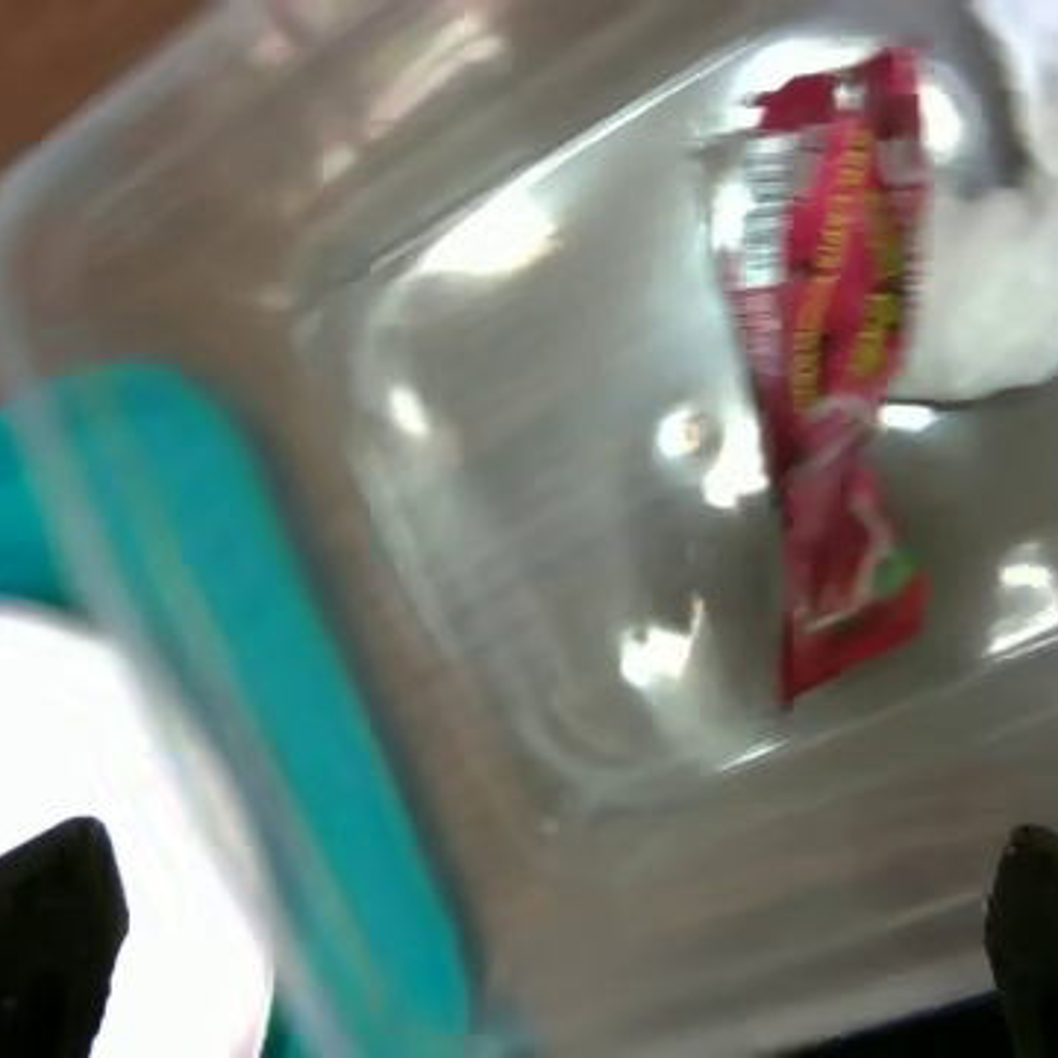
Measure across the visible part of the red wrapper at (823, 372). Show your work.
Actual span ~ 13.3 cm
Edges: (821, 683), (825, 75)
Span in pixels = sqrt((825 - 821)**2 + (683 - 75)**2) = 608 px
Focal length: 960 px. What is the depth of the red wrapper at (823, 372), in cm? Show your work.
Distance from the camera = focal length * actual span / span in pixels = 960 * 13.3 / 608 = 21.0 cm
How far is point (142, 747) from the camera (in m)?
0.286
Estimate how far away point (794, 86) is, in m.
0.202
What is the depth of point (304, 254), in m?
0.250
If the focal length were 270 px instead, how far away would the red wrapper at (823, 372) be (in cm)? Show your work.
Distance from the camera = focal length * actual span / span in pixels = 270 * 13.3 / 608 = 5.9 cm
